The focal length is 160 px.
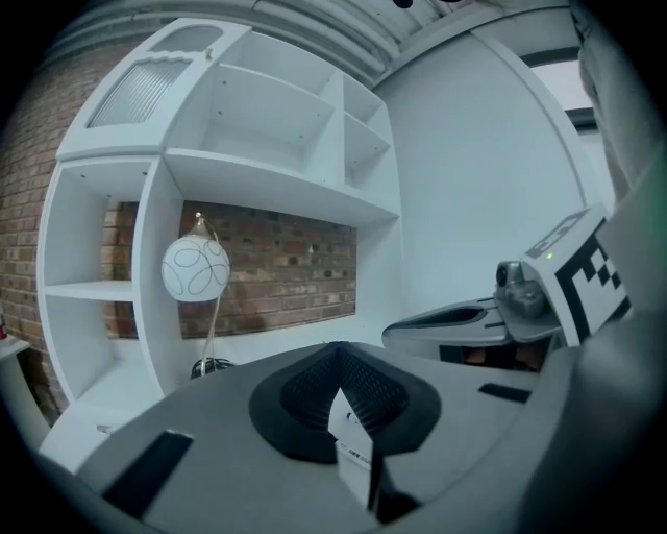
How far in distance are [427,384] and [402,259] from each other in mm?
566

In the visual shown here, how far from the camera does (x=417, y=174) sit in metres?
0.714

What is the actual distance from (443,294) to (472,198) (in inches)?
17.73

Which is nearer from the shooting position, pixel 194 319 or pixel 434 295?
pixel 194 319

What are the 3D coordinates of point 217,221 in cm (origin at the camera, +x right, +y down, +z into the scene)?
(-40.9, -14.4, 45.9)

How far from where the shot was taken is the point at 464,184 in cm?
56.3

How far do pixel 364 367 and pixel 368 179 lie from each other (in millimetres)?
741

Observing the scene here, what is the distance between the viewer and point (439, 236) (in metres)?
0.628

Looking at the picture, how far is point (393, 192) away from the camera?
57.0 centimetres

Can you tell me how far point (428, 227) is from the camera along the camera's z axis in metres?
0.661

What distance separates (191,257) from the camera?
7.99 inches

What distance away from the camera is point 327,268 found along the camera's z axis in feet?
2.375

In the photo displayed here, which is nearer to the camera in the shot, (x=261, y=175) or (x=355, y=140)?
(x=261, y=175)

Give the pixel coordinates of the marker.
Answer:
(352, 443)

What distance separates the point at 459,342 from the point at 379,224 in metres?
0.605

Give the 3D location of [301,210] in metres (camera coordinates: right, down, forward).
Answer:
(-0.117, -0.183, 0.518)

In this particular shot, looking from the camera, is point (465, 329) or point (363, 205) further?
point (363, 205)

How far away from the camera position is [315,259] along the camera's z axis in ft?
2.251
